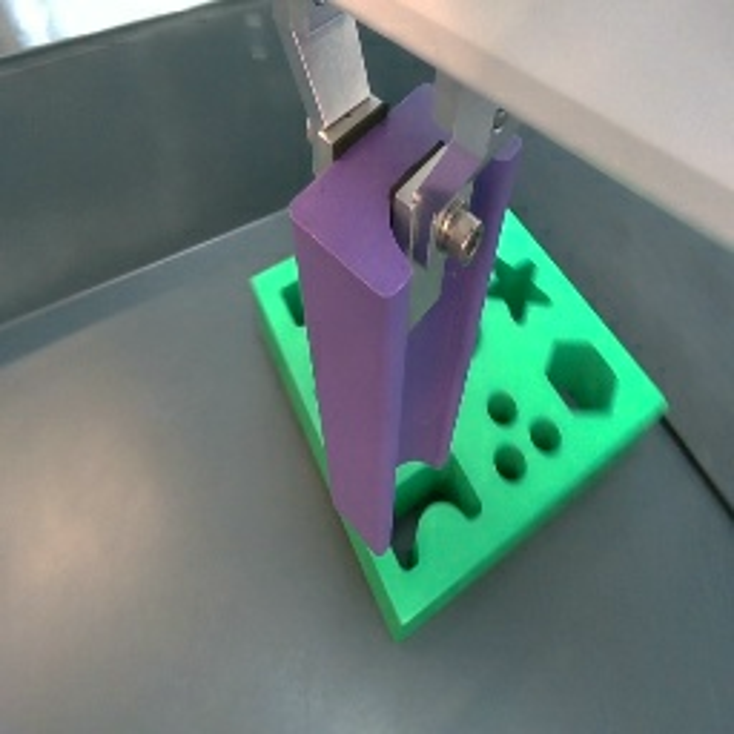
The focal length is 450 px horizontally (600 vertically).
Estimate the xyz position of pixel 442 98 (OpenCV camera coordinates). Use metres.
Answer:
(0.020, -0.047, 0.105)

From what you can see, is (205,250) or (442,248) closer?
(442,248)

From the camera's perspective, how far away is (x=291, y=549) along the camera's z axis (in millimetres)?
322

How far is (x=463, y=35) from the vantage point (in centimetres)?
7.6

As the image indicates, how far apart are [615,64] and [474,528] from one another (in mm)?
245

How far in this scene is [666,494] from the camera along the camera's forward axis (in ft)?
1.13

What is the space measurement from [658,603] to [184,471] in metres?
0.35

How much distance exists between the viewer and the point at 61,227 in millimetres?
389

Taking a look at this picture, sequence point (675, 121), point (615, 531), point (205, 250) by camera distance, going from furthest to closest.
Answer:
point (205, 250) → point (615, 531) → point (675, 121)

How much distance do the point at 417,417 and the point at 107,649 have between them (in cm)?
24.1

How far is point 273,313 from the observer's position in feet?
1.15

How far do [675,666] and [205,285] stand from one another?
43.4cm

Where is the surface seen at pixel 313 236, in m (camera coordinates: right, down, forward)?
(-0.011, -0.025, 0.114)

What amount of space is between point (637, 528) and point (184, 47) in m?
0.46

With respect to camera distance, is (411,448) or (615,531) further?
(615,531)

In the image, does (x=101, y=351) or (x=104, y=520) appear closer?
(x=104, y=520)

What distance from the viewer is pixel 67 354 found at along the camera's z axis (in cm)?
39.1

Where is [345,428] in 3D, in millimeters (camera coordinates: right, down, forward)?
(-5, 17, 165)

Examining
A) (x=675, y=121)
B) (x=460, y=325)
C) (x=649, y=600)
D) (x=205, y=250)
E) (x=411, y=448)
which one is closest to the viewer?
(x=675, y=121)

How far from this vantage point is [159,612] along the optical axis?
0.30 metres

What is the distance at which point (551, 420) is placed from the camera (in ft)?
1.03

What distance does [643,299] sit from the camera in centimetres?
38.2

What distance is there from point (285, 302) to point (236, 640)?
19.2 centimetres
